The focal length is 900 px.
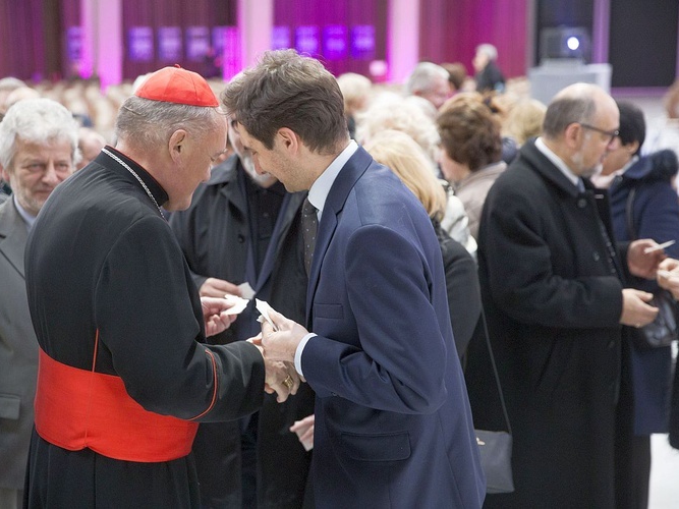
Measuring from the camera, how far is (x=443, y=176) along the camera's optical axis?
4403 millimetres

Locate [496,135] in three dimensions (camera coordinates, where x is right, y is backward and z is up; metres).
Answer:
(0.65, -3.78, 0.50)

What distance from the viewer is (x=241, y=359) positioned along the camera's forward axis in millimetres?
1908

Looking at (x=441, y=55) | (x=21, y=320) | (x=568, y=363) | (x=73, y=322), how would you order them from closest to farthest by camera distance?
(x=73, y=322) → (x=21, y=320) → (x=568, y=363) → (x=441, y=55)

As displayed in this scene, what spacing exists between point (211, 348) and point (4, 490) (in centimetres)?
113

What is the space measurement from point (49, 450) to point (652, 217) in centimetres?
249

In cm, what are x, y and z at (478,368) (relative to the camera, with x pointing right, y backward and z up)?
(44, -285, -36)

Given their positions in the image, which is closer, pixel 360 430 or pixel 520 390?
pixel 360 430

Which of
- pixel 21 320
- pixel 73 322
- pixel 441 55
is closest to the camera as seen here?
pixel 73 322

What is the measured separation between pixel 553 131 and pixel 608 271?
50 centimetres

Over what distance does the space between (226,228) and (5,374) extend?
79cm

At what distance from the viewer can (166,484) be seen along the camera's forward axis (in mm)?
1870

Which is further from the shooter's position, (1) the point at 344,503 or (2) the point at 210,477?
(2) the point at 210,477

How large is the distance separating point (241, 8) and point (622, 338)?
20.2 meters

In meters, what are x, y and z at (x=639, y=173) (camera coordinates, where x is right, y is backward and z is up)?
(1.16, -3.52, 0.31)

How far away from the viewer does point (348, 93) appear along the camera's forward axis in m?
6.87

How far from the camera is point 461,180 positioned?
3778mm

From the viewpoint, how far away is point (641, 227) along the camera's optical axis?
3.52 meters

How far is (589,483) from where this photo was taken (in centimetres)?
301

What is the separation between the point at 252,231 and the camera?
287 cm

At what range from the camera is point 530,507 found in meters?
3.12

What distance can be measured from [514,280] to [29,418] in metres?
1.53
